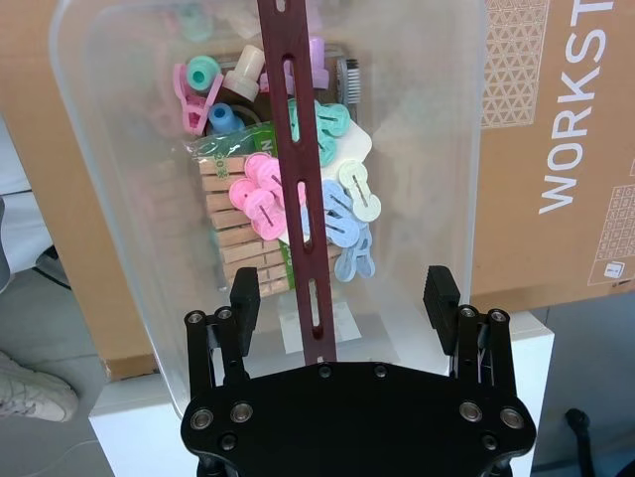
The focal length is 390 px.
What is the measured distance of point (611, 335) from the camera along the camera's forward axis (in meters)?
1.19

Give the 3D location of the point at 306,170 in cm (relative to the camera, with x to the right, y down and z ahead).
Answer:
(-0.4, -3.1, 17.5)

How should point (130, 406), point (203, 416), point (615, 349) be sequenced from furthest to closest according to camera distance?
point (615, 349)
point (130, 406)
point (203, 416)

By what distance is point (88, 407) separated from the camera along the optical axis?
1023mm

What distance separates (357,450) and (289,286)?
0.26 m

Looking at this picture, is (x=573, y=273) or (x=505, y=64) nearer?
(x=505, y=64)

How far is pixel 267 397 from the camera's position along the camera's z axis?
0.378ft

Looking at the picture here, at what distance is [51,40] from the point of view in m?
0.16

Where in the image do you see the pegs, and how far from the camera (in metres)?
(260, 194), 0.286 metres

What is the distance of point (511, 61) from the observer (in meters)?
0.34

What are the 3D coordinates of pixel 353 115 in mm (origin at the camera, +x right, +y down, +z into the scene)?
(33, -107, 337)

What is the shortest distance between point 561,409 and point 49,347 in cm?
155.6

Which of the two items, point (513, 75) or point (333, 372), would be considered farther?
point (513, 75)

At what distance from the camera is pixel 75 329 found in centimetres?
93.0

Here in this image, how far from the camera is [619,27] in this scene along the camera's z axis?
1.115 feet

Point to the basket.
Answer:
(120, 149)

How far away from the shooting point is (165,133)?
0.32m

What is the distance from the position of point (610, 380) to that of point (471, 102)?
1.49 meters
